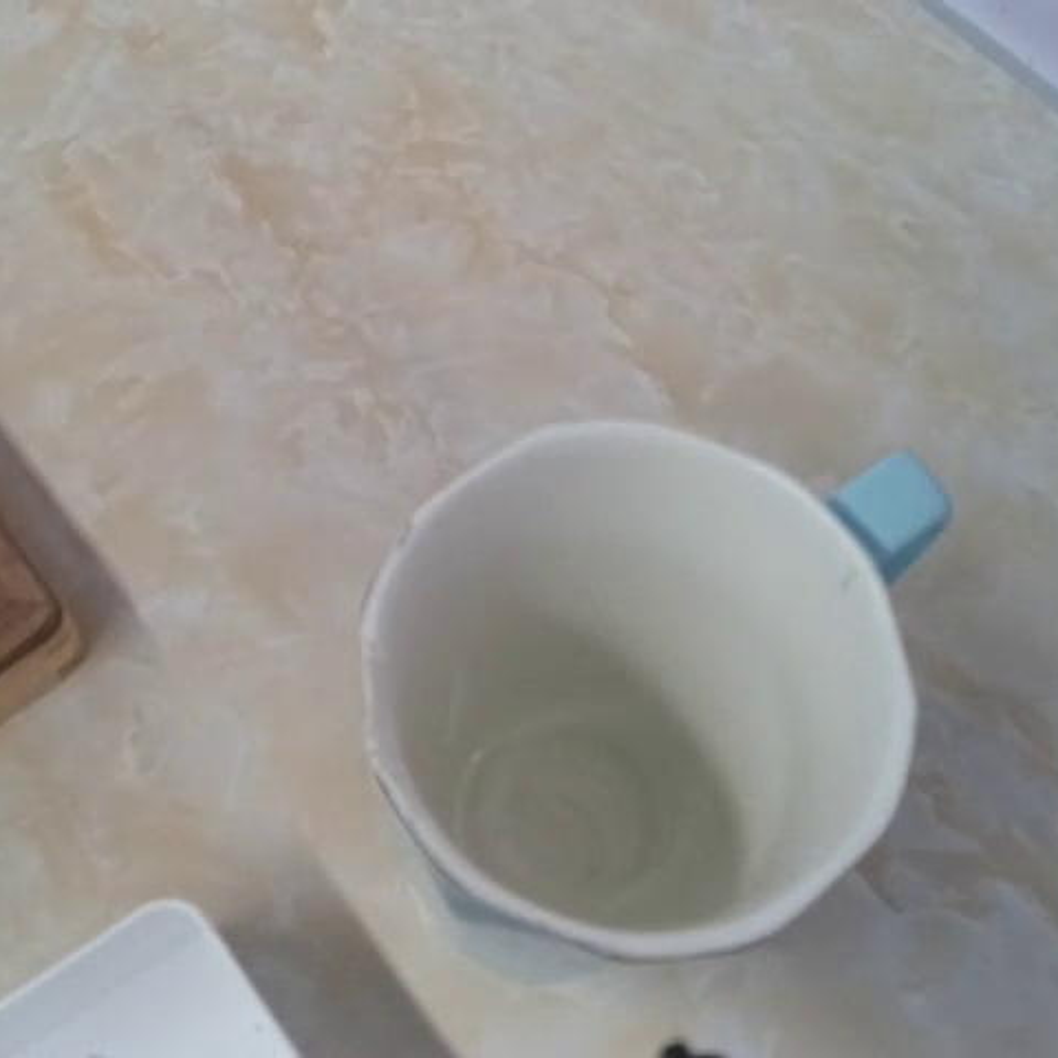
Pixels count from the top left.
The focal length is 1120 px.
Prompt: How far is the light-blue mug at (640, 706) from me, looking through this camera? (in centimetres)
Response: 24.1 centimetres

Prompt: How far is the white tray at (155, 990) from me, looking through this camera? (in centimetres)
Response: 24.2 centimetres

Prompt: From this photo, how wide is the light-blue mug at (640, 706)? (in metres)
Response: 0.080 metres

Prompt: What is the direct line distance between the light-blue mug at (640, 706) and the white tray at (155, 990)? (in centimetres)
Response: 12.6 centimetres

